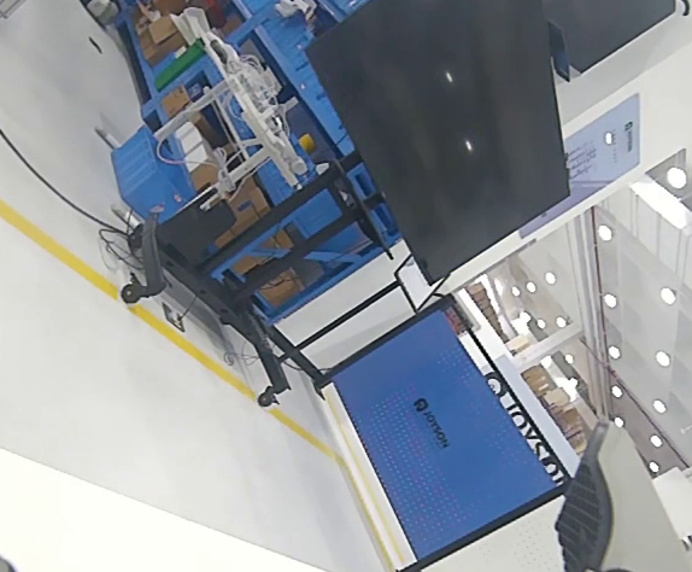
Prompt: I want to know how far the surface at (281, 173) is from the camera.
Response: 2.84 metres.

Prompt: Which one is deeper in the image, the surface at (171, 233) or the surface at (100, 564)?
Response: The surface at (171, 233).

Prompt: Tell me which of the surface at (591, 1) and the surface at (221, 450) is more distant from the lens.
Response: The surface at (591, 1).

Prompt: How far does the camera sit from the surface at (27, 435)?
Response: 1.26 metres.

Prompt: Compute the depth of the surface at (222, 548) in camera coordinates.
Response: 0.51 metres.

